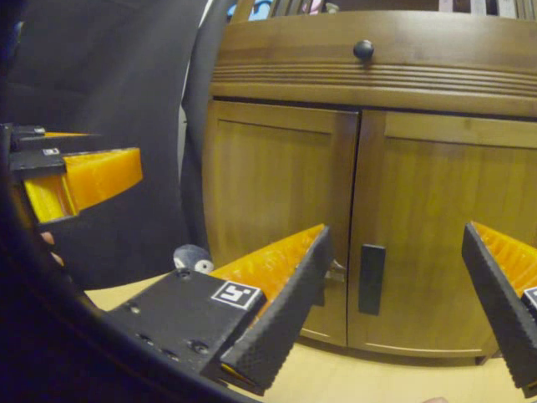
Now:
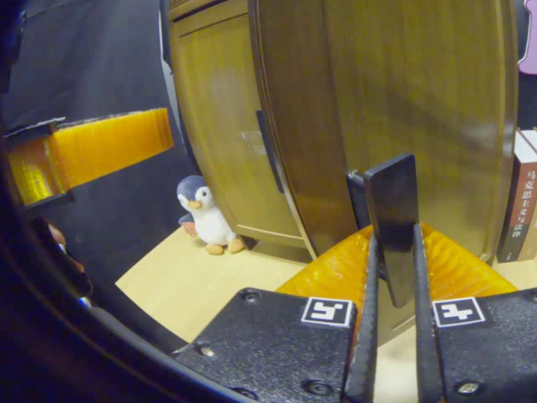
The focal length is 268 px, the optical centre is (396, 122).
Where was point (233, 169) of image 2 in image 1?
hidden
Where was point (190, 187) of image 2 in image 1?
[191, 256]
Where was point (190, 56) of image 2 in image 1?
[227, 147]
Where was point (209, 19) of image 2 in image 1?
[257, 118]
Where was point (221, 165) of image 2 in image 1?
[234, 260]
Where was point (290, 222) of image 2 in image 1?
hidden
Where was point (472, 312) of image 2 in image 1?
on the gripper
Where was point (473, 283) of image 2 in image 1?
on the gripper
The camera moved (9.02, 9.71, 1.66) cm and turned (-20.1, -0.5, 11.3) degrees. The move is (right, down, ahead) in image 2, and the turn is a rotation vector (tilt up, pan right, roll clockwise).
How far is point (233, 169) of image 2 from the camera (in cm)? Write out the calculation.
Match in image 1: hidden, so can't triangulate
Depth ≈ 42.1 cm
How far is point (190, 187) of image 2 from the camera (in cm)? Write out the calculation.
Match in image 1: (191, 256)
Lens distortion: too large to triangulate
Depth ≈ 46.8 cm
